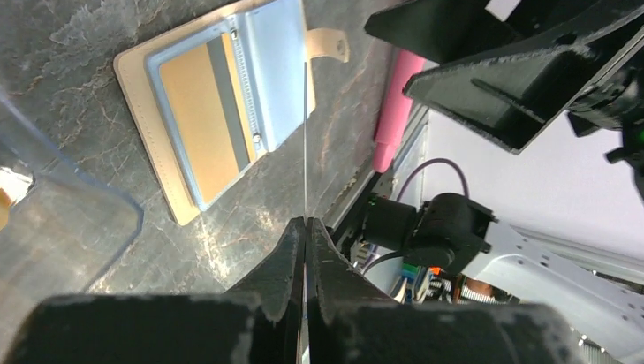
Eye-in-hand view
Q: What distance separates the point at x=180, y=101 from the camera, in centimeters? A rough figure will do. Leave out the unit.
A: 19
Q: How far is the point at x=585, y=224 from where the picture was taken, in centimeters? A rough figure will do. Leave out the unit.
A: 70
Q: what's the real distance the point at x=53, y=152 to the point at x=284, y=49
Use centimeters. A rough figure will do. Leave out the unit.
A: 16
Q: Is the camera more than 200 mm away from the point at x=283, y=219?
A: Yes.
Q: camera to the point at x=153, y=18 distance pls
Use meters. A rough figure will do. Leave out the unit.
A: 0.18
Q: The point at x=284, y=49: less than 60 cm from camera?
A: Yes.
